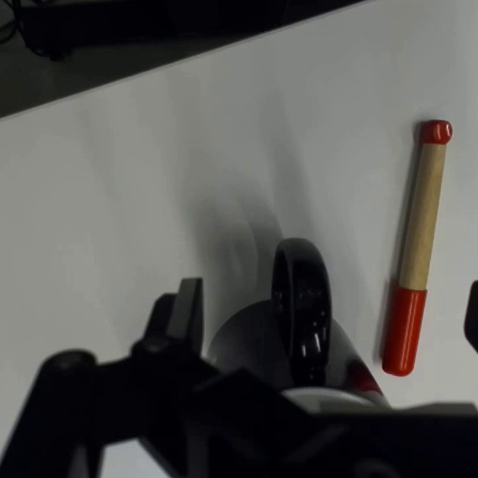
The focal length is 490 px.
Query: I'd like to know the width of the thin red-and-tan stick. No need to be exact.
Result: 17 millimeters
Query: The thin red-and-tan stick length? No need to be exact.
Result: 140 millimeters
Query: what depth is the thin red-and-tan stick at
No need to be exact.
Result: 263 millimeters
